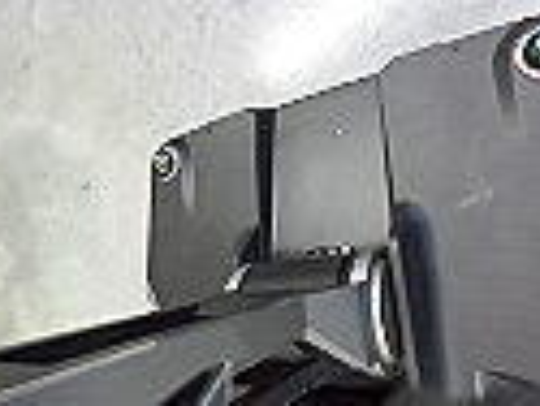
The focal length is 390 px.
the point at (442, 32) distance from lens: 68.3 cm
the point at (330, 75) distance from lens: 81.0 cm
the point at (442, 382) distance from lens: 37.4 cm
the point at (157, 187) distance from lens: 68.0 cm
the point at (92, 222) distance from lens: 120.7 cm
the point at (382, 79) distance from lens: 47.8 cm
